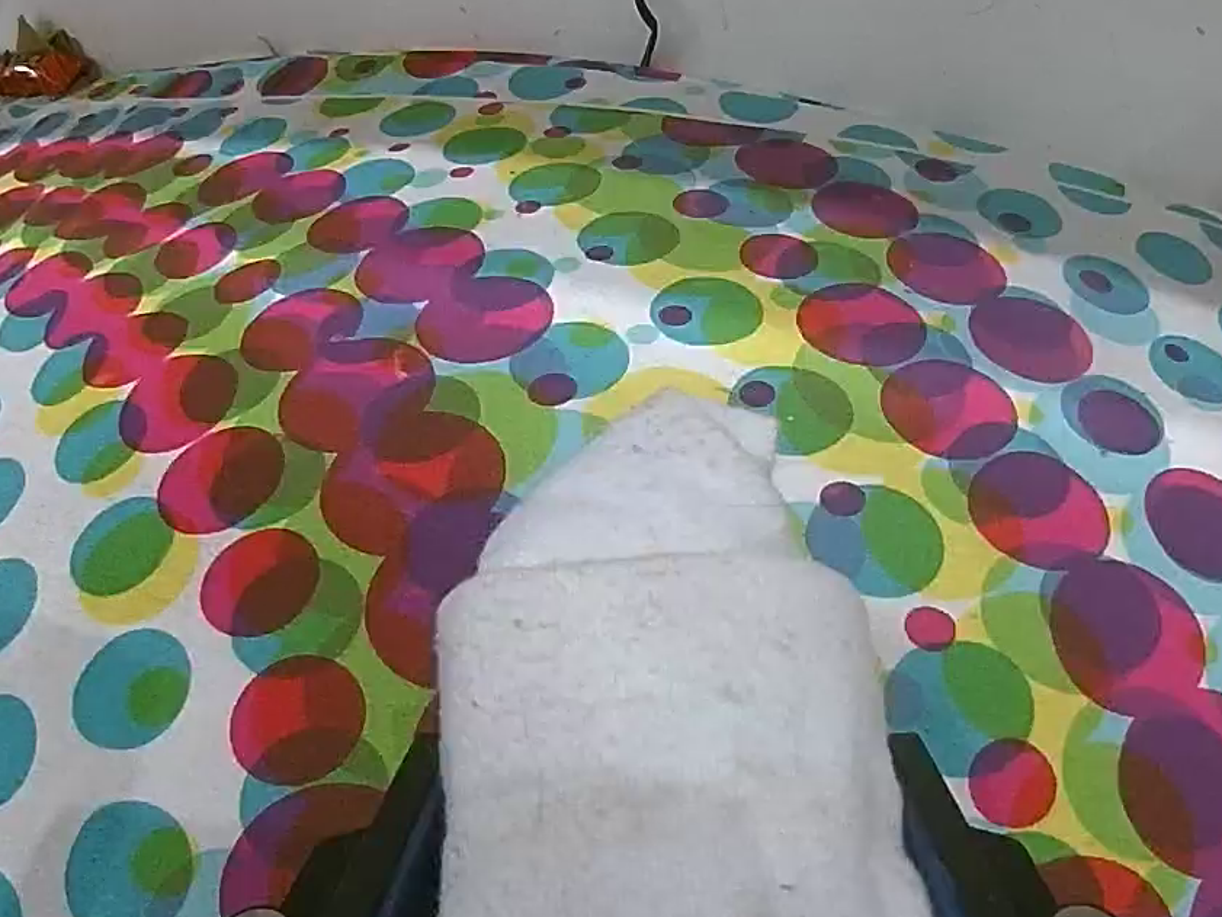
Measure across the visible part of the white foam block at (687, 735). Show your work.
Physical size: about 4.7 cm
Edge pixels: (441, 788), (882, 694)
Size in the image = sqrt((882 - 441)^2 + (788 - 694)^2) = 451 px
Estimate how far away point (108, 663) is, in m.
0.138
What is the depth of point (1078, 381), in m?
0.180
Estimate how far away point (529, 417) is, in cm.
17.3
